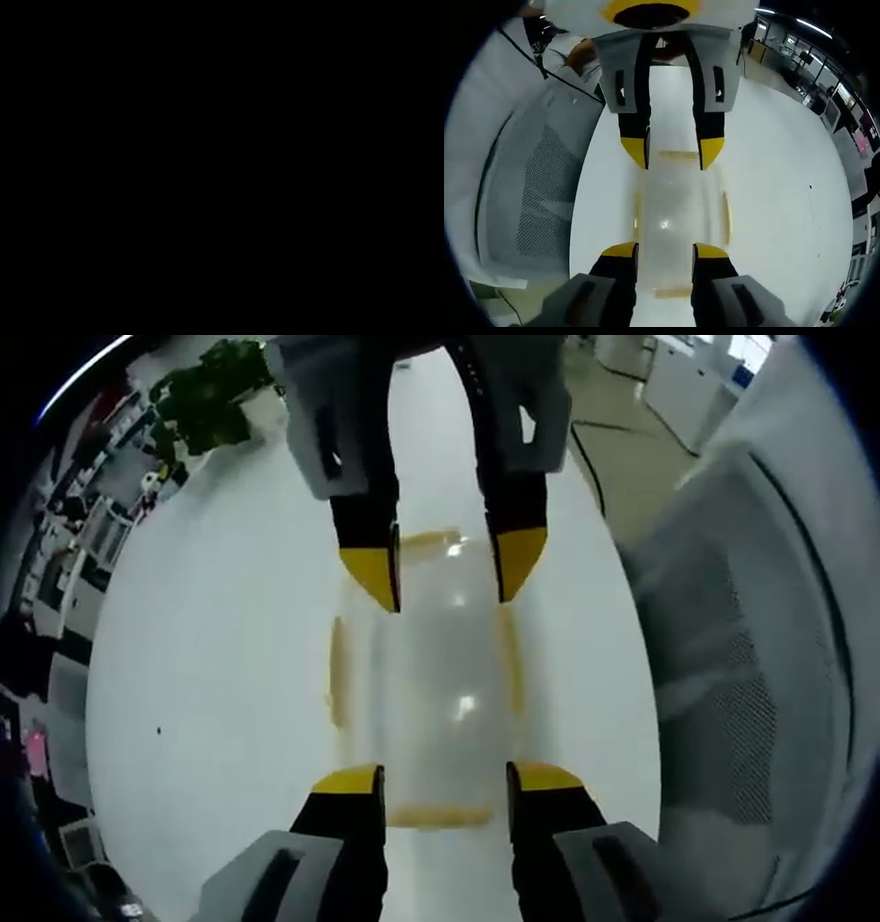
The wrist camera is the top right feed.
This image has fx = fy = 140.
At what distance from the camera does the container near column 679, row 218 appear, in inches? 8.8 inches
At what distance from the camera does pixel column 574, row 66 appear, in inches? 20.9 inches
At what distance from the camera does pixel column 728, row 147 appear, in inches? 11.1 inches
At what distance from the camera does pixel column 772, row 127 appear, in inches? 12.6 inches
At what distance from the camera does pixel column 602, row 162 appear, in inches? 10.4 inches
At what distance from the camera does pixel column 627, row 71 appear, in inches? 3.0 inches
